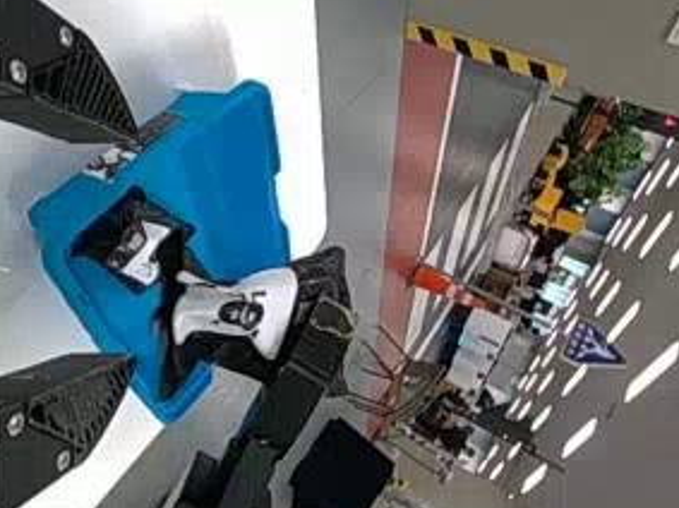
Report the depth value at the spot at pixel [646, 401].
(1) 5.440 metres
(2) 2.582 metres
(1) 5.440 metres
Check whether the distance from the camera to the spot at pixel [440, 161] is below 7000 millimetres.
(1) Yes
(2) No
(1) Yes
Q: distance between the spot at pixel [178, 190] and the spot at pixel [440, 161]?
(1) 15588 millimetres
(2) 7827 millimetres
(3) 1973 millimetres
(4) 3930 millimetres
(4) 3930 millimetres
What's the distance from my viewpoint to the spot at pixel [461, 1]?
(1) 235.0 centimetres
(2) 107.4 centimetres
(1) 235.0 centimetres
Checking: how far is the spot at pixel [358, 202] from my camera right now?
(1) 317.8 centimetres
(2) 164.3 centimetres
(1) 317.8 centimetres
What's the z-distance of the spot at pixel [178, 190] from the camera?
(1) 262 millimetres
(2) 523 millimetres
(2) 523 millimetres
